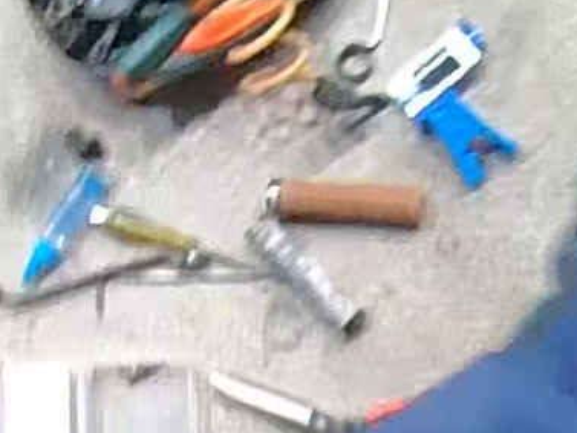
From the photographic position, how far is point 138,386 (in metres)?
0.865

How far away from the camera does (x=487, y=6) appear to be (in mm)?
819

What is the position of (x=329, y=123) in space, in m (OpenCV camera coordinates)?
(0.038, -0.087, 0.852)

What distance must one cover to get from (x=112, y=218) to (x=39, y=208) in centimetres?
7.4

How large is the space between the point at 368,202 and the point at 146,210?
209mm

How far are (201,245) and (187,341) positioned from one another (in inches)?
3.52

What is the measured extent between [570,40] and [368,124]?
19.2 centimetres

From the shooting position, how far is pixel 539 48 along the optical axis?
0.814 m

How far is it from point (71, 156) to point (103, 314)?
152mm

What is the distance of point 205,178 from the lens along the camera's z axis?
2.881 ft

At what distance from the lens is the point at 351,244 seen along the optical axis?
0.845m

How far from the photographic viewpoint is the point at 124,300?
0.872 meters

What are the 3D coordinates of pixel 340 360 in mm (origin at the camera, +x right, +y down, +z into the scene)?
(46, 128, 849)

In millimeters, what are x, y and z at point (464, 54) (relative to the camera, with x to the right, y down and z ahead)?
(155, -144, 812)

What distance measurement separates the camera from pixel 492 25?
82.0 cm

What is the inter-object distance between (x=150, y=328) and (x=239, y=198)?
0.146m

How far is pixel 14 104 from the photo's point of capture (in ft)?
2.912

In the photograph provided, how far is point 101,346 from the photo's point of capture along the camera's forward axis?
2.848ft
